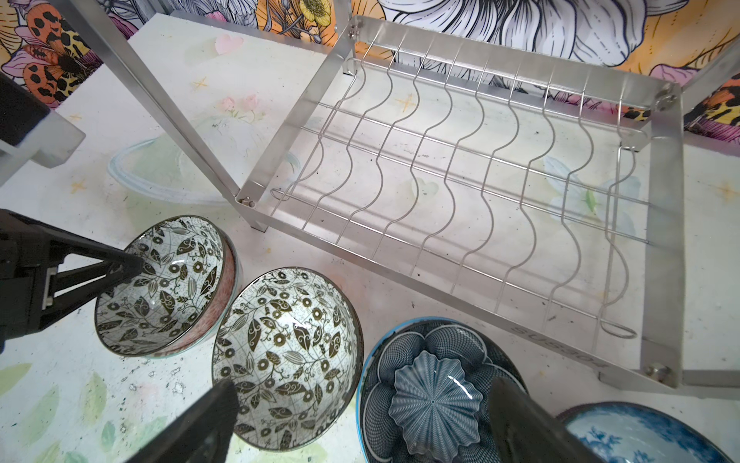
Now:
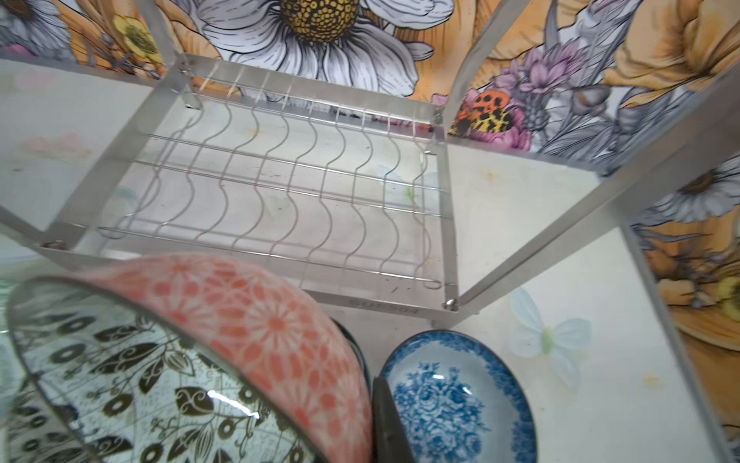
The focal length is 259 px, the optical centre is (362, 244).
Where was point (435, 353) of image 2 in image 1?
[622, 427]
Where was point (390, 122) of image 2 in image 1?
[583, 102]
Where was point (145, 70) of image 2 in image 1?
[310, 34]
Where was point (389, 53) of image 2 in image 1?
[608, 5]
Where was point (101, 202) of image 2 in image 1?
[277, 164]
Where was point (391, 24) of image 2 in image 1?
out of view
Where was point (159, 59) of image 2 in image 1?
[324, 22]
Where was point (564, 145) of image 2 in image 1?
out of view
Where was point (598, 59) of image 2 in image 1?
out of view
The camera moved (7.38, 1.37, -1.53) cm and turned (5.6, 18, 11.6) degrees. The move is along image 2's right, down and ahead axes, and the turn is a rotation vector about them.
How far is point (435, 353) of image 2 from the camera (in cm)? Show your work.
Match in image 1: (622, 427)
Lens distortion: small, but non-square pixels can throw off triangulation
Depth ≈ 23.2 cm
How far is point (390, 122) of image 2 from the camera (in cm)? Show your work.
Match in image 1: (583, 102)
Lens distortion: small, but non-square pixels can throw off triangulation
Depth ≈ 39.9 cm
